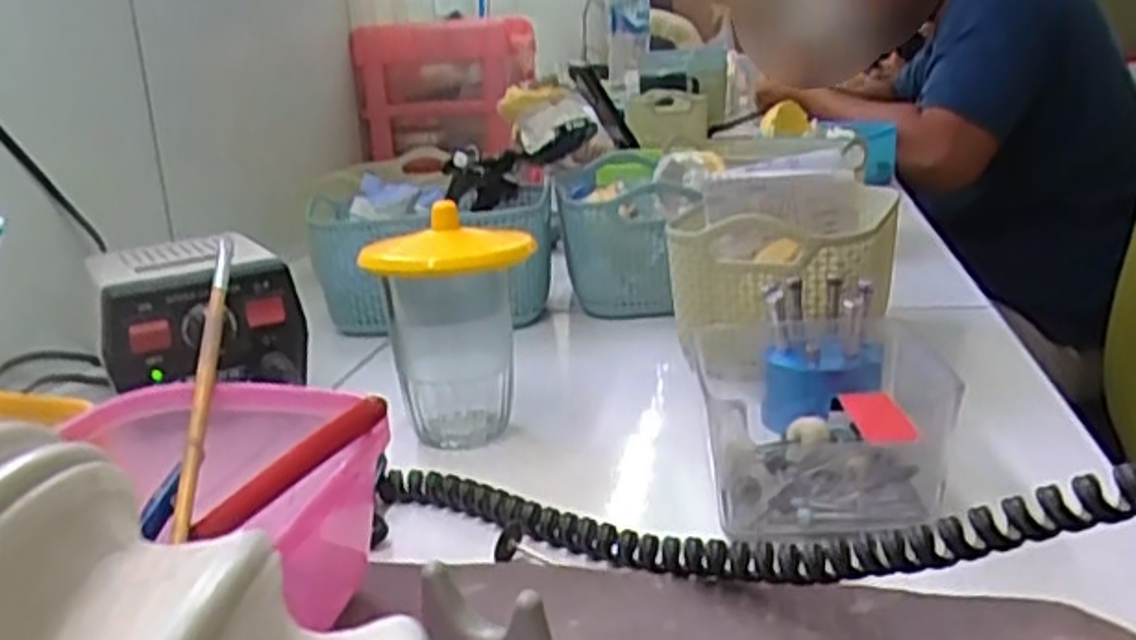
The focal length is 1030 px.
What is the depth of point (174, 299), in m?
0.548
